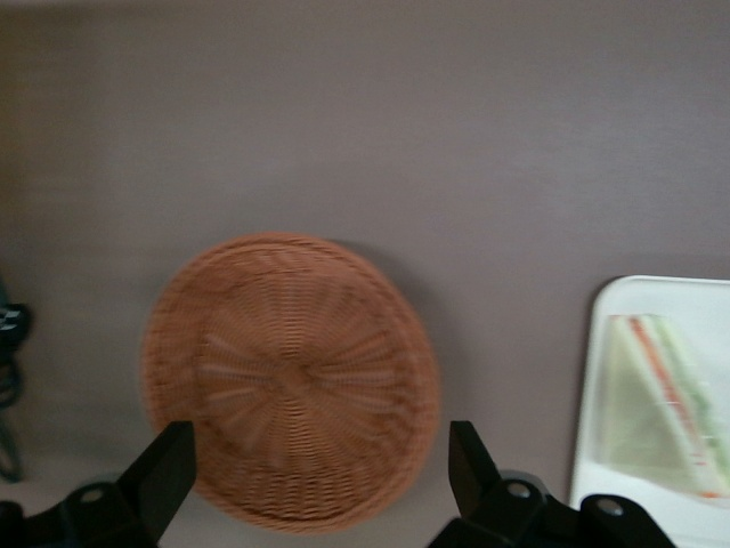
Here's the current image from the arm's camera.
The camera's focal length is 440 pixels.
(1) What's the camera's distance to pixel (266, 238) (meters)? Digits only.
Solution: 0.397
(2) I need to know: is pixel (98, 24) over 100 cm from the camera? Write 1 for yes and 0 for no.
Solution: 0
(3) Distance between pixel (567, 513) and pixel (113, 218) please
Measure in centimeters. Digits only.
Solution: 51.7
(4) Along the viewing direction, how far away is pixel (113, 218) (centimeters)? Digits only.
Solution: 48.3
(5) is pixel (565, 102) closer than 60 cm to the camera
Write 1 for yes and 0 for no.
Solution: 1
